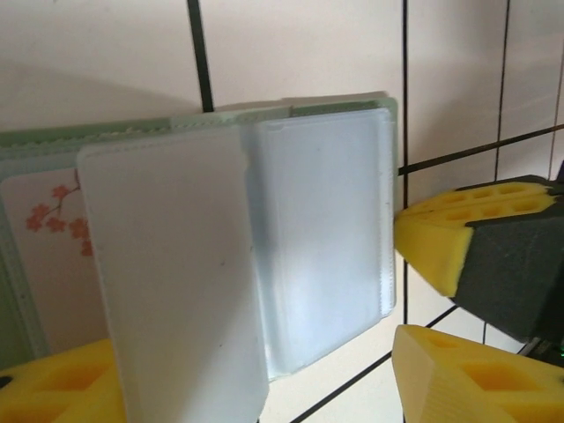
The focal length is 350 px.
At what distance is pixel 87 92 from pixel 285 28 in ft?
0.22

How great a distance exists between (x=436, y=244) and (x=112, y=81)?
0.13 metres

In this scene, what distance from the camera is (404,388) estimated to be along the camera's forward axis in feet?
0.29

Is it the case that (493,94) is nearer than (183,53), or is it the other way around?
(183,53)

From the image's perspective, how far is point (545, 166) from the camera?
0.28 metres

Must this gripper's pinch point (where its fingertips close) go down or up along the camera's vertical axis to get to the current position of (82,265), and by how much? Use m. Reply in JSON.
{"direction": "up", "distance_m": 0.021}

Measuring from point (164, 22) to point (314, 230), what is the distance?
8.3 centimetres

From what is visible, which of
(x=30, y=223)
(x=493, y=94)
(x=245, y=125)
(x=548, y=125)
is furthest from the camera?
(x=548, y=125)

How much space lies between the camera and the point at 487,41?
0.20 m

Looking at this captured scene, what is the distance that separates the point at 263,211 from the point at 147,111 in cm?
4.7

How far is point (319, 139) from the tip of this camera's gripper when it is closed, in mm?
71

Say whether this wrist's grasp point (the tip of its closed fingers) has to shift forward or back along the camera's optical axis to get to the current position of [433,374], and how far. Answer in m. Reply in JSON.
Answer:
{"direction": "back", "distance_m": 0.023}

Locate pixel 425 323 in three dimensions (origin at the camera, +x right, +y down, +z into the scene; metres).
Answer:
(0.087, 0.066, 0.207)

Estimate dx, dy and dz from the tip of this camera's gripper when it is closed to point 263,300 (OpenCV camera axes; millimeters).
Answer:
(-7, -3, 31)

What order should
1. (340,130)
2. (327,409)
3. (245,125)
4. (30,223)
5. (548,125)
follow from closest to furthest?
(30,223), (245,125), (340,130), (327,409), (548,125)

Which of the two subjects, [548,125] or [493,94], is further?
[548,125]

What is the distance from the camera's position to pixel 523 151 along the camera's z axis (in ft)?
0.81

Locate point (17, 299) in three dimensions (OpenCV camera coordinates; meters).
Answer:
(-0.063, 0.021, 0.083)

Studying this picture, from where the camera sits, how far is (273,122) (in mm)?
115

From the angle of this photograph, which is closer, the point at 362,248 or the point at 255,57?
the point at 255,57

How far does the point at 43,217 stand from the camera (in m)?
0.08

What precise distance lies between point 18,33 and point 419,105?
0.509 feet

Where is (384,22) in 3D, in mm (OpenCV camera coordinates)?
(44, -80, 144)

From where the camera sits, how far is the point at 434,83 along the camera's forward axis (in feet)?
0.56

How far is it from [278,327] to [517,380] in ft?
0.26

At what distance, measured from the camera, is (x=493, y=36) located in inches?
7.81

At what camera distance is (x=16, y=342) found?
84 millimetres
